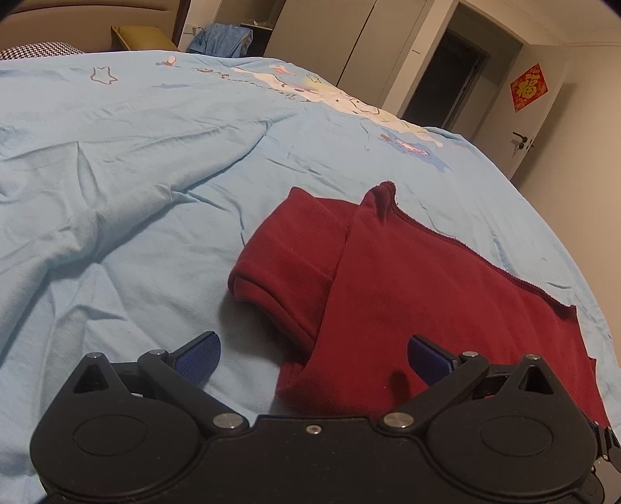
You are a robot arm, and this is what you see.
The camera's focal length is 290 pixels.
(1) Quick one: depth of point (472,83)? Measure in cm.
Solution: 304.8
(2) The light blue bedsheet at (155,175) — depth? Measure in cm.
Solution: 20.5
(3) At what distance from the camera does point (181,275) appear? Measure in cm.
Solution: 16.7
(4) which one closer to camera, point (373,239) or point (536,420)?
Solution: point (536,420)
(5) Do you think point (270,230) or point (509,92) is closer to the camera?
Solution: point (270,230)
